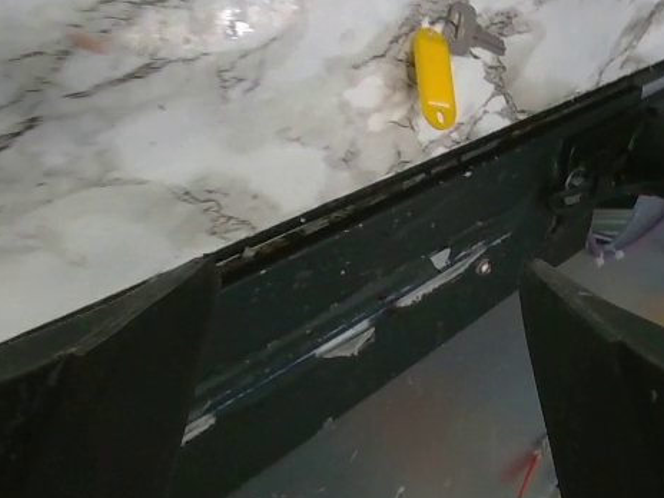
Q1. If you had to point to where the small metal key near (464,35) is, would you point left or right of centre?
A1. Right.

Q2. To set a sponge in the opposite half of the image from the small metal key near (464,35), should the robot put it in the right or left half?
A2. Left.

